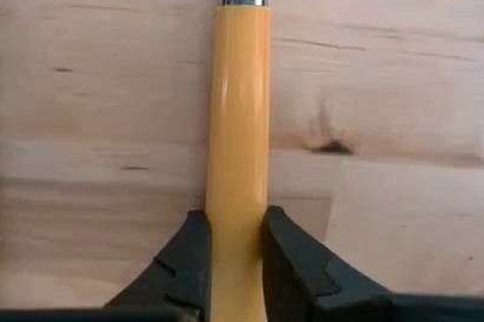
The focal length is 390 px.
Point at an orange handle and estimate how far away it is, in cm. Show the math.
Location: (239, 146)
Edges: (207, 174), (267, 176)
Size in pixels = sqrt((267 - 207)^2 + (176 - 174)^2) = 60 px
True size ≈ 1.6 cm
Depth = focal length * true size / size in pixels = 390 * 1.6 / 60 = 10.4 cm
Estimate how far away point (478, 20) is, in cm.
10.5
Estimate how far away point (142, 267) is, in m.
0.123
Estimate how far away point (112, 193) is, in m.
0.116
